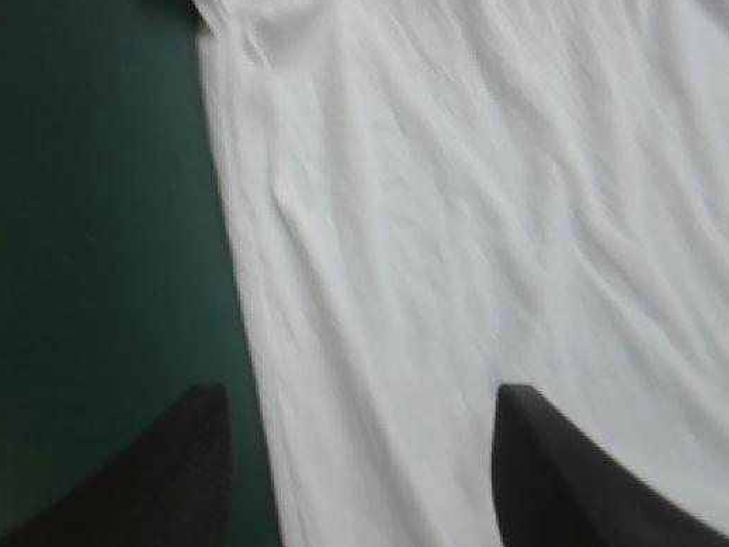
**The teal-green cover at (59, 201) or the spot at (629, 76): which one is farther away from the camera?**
the spot at (629, 76)

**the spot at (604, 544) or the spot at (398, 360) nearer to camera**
the spot at (604, 544)

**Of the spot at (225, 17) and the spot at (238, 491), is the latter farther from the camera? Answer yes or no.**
no

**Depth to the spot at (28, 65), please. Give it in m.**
around 0.312 m

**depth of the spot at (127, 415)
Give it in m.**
around 0.282 m

